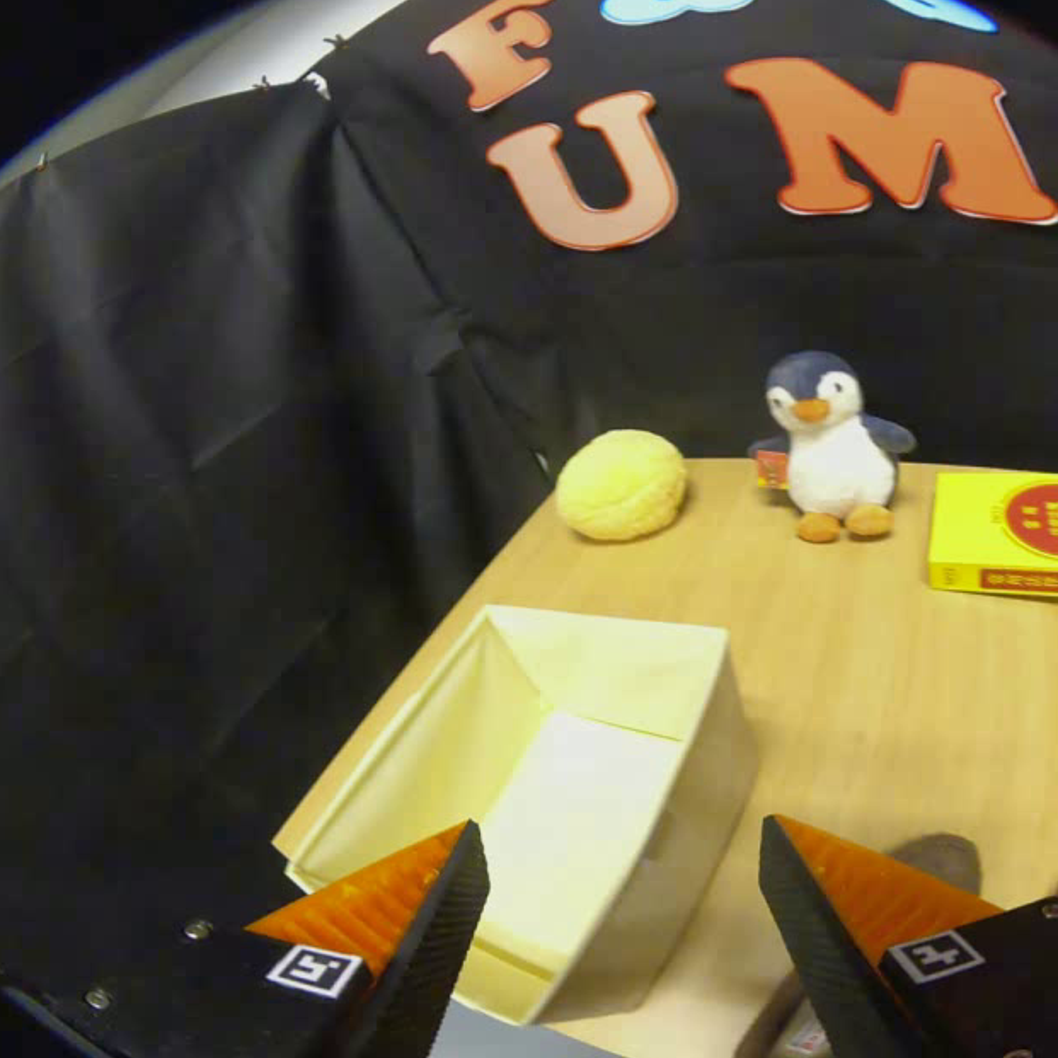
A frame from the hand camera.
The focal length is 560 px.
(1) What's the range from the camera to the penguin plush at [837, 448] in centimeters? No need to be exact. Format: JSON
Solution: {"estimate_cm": 53}
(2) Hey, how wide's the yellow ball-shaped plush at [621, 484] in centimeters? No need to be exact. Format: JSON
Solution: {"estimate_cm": 16}
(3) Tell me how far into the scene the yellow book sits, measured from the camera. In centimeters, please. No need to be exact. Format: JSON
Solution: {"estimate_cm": 40}
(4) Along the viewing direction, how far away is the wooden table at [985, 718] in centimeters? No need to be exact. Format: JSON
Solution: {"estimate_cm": 37}
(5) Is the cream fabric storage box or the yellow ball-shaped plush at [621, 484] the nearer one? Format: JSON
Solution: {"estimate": "cream fabric storage box"}
